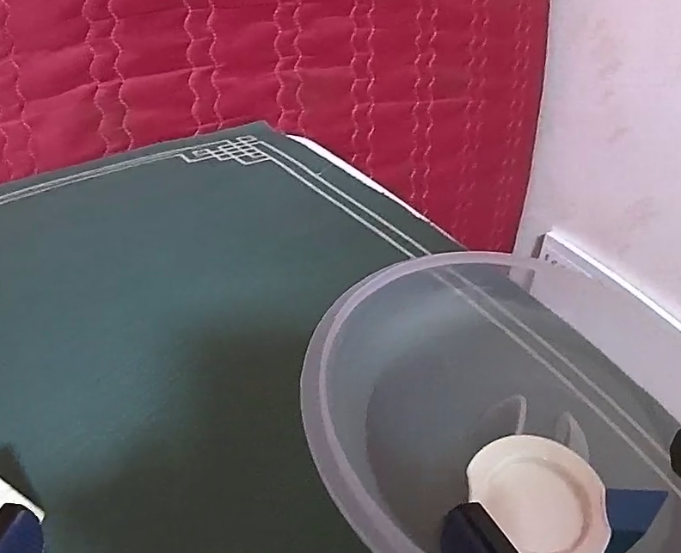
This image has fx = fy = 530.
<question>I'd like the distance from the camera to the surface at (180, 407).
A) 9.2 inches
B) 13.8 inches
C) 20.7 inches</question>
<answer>A</answer>
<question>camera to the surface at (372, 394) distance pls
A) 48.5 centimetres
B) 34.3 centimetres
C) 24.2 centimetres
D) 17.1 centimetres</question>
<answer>C</answer>
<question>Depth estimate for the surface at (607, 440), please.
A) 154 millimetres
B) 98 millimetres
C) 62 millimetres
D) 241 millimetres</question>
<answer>D</answer>
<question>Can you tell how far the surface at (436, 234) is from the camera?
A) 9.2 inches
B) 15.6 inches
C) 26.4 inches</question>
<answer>B</answer>
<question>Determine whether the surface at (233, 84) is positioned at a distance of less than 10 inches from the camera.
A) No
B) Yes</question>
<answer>A</answer>
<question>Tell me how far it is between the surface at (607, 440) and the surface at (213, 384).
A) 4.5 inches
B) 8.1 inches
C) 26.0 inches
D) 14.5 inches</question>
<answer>B</answer>
